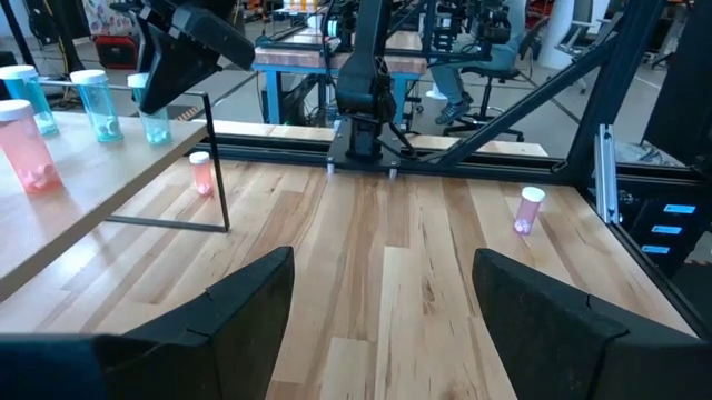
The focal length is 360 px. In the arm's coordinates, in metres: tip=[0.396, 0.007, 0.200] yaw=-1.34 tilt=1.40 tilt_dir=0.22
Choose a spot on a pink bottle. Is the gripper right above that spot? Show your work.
Pink bottle: at (23, 146)
Where the gripper would land: below the image
Gap right in the image ≈ -0.245 m
Gap up in the image ≈ 0.153 m
Image right, in the arm's axes = (cos(yaw), sin(yaw)) = (cos(-1.34), sin(-1.34)) = (0.229, -0.973)
Image up, in the arm's axes = (-sin(yaw), cos(yaw)) = (0.973, 0.229)
Move = gap right · image right + gap up · image up = -0.245 · (0.229, -0.973) + 0.153 · (0.973, 0.229) = (0.093, 0.273) m
Goal = tip + move = (0.396, 0.007) + (0.093, 0.273) = (0.489, 0.280) m
Distance to move = √(0.093² + 0.273²) = 0.288 m
Lined up (within 0.02 m)? 0.288 ≥ 0.02, so no
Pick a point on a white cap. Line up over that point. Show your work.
White cap: at (18, 109)
Where the gripper would land: below the image
Gap right in the image ≈ -0.241 m
Gap up in the image ≈ 0.156 m
Image right, in the arm's axes = (cos(yaw), sin(yaw)) = (cos(-1.34), sin(-1.34)) = (0.229, -0.973)
Image up, in the arm's axes = (-sin(yaw), cos(yaw)) = (0.973, 0.229)
Move = gap right · image right + gap up · image up = -0.241 · (0.229, -0.973) + 0.156 · (0.973, 0.229) = (0.097, 0.270) m
Goal = tip + move = (0.396, 0.007) + (0.097, 0.270) = (0.493, 0.277) m
Distance to move = √(0.097² + 0.270²) = 0.287 m
Already lined up (within 0.02 m)? 0.287 ≥ 0.02, so no
